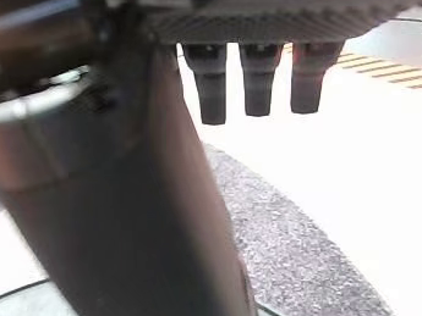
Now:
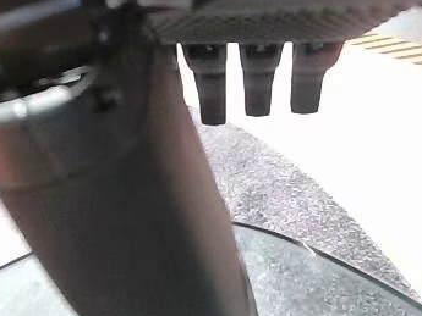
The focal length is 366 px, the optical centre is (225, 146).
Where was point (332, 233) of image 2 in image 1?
[312, 258]
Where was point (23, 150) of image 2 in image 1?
on the gripper
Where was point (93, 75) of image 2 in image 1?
on the gripper
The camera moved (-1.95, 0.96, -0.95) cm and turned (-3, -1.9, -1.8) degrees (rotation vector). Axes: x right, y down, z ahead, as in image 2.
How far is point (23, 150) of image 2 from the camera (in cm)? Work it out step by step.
Same point in image 1: it moves with the camera, so can't triangulate
Depth by eye ~ 4.2 cm
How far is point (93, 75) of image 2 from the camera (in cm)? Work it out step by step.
Same point in image 1: it moves with the camera, so can't triangulate
Depth by eye ~ 4.5 cm
